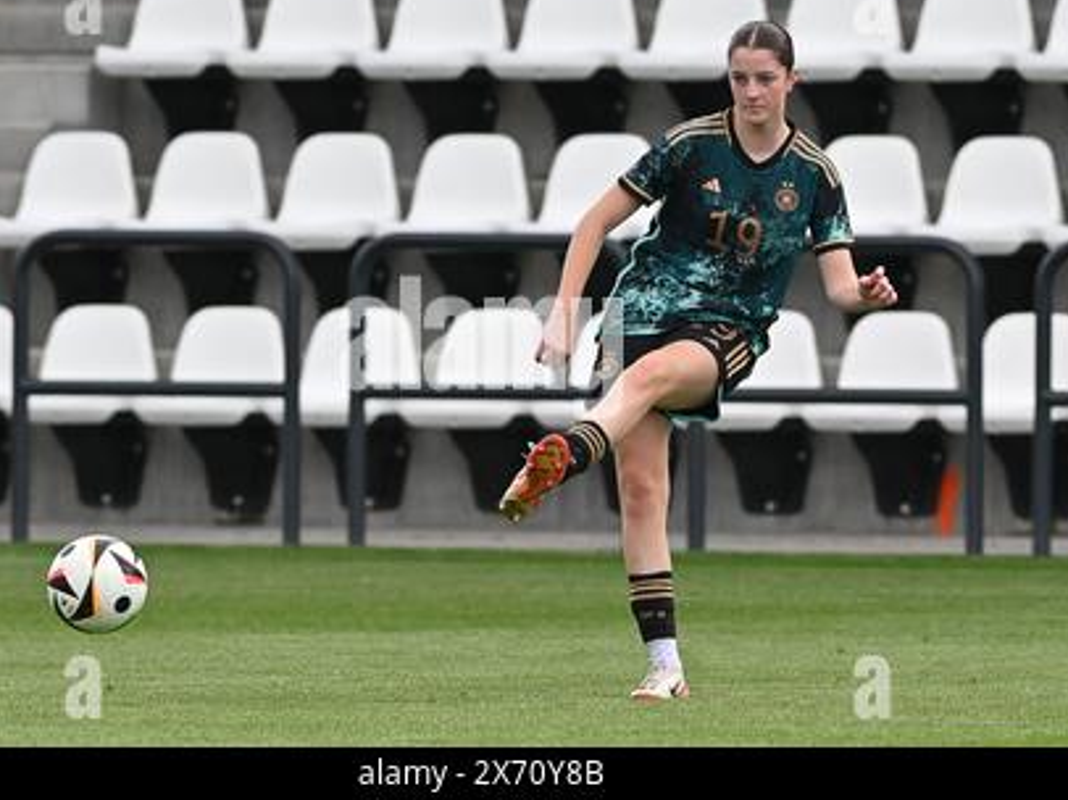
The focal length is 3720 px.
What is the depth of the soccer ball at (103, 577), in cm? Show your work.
Endpoints: (45, 583), (149, 583)
Physical size ≈ 30.2 cm
Size in the image = 149 − 45 = 104 px
Depth = focal length × physical size / size in the image = 3720 × 30.2 / 104 = 1080.2 cm
